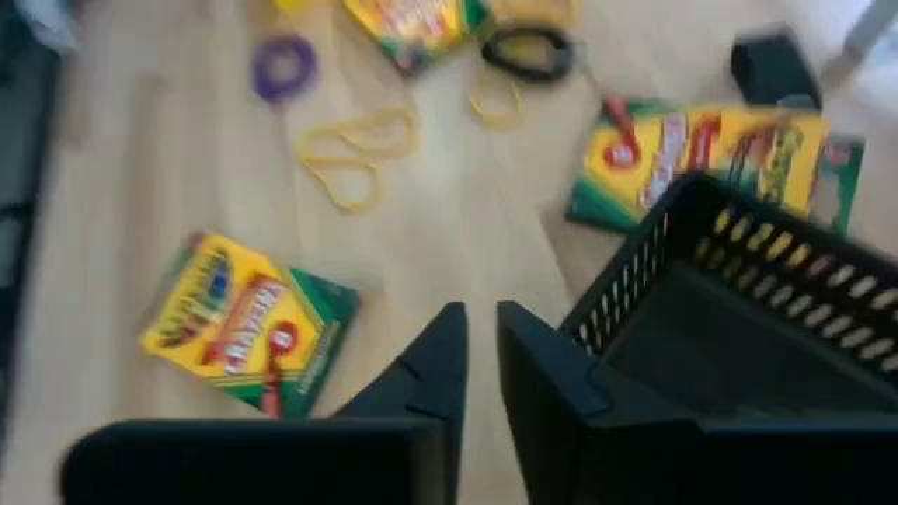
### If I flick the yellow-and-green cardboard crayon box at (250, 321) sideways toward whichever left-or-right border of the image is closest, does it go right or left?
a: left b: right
a

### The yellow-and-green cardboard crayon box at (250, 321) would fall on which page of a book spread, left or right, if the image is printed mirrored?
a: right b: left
a

